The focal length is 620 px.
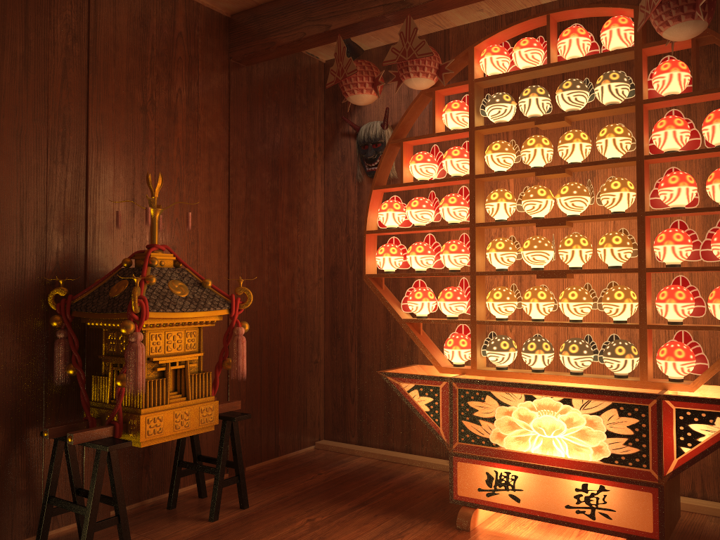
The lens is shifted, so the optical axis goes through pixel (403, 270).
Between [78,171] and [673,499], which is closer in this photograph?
[673,499]

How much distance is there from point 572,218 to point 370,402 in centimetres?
189

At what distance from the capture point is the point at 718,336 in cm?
284

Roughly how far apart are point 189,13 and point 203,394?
77.4 inches

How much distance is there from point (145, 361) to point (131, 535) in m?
0.75

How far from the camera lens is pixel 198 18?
10.7ft

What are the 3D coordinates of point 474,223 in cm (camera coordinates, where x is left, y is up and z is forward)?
(-32, 21, 282)

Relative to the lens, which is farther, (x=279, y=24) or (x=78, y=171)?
(x=279, y=24)

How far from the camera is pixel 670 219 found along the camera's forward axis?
2.96 m

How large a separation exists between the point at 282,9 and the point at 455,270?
5.41ft

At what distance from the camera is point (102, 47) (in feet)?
9.19

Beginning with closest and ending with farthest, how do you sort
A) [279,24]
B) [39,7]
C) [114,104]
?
[39,7]
[114,104]
[279,24]

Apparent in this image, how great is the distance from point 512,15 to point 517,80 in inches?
32.4

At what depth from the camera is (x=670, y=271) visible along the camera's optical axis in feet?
7.78

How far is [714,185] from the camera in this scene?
2296 millimetres

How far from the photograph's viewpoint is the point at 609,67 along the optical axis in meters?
3.13

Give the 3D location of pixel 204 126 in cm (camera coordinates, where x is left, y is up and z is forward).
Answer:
(105, 76, 329)

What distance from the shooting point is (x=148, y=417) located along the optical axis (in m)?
2.40

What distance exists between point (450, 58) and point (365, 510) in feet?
8.20

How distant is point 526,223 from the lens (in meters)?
2.69

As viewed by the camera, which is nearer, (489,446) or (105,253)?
(489,446)

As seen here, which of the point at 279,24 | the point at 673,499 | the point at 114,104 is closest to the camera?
the point at 673,499

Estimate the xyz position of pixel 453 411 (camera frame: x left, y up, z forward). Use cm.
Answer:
(-22, -62, 271)
